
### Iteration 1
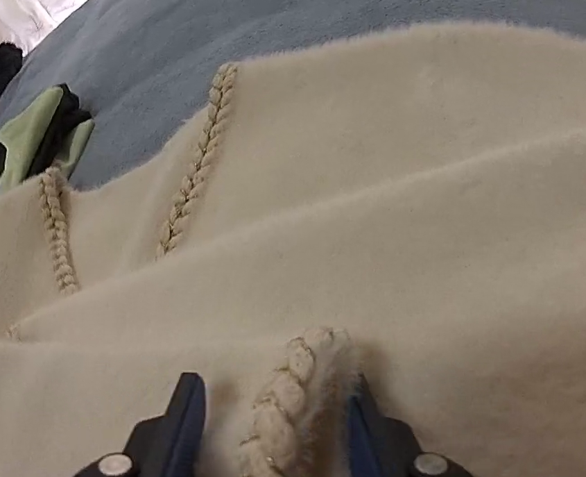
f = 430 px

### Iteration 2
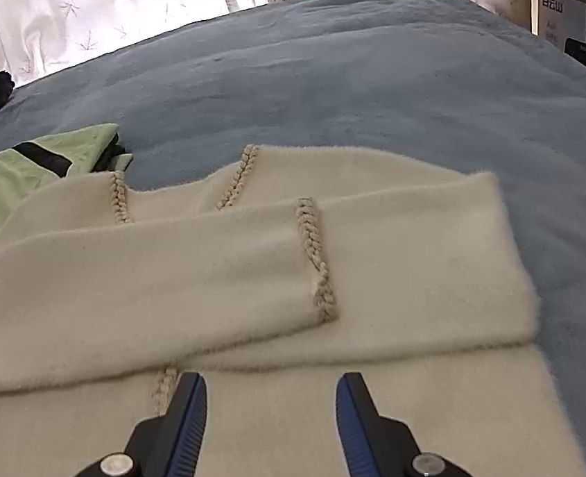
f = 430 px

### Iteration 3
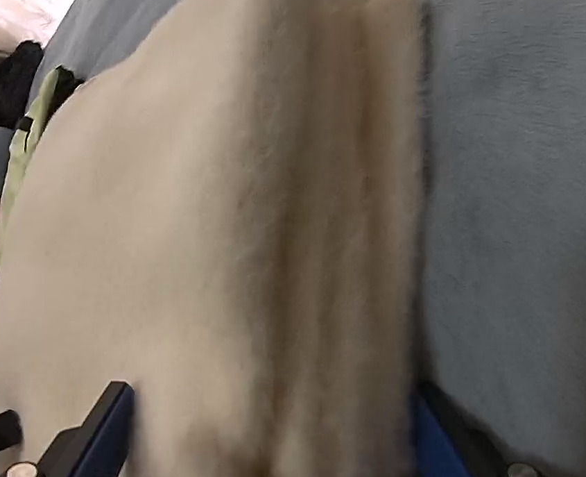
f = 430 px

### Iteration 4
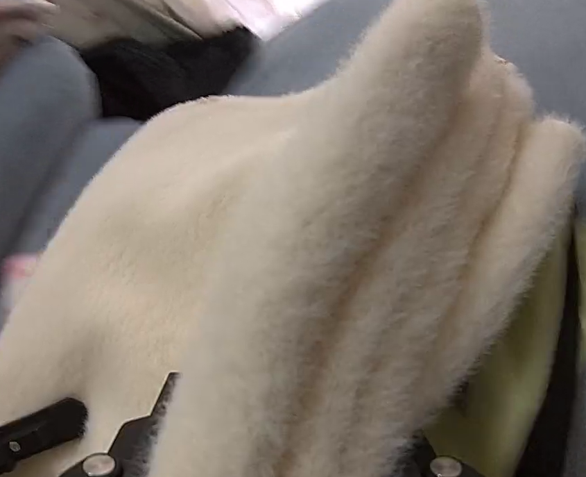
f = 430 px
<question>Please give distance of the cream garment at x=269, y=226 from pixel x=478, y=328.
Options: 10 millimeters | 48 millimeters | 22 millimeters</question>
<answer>48 millimeters</answer>
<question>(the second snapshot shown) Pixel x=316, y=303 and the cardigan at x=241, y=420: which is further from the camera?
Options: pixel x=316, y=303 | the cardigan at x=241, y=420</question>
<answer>pixel x=316, y=303</answer>
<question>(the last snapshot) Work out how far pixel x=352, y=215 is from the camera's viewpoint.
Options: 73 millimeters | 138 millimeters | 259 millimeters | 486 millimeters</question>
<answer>73 millimeters</answer>
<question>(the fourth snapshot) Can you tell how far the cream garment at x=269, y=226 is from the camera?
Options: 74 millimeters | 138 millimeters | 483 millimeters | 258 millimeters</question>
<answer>74 millimeters</answer>
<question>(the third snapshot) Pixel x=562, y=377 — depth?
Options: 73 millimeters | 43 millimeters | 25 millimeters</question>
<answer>73 millimeters</answer>
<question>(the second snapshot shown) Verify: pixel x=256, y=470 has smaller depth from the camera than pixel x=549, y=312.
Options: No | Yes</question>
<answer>Yes</answer>
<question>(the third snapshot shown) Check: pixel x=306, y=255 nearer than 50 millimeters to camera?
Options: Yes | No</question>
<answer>No</answer>
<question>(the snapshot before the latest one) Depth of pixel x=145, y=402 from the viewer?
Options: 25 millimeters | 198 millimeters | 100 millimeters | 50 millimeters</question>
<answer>100 millimeters</answer>
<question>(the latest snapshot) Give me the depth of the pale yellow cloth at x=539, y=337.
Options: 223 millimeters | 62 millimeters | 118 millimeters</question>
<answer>118 millimeters</answer>
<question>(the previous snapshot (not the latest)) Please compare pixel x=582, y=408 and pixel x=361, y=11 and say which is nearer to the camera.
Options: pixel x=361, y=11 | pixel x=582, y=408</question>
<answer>pixel x=582, y=408</answer>
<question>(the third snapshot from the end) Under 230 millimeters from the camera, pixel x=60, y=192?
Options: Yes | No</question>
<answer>No</answer>
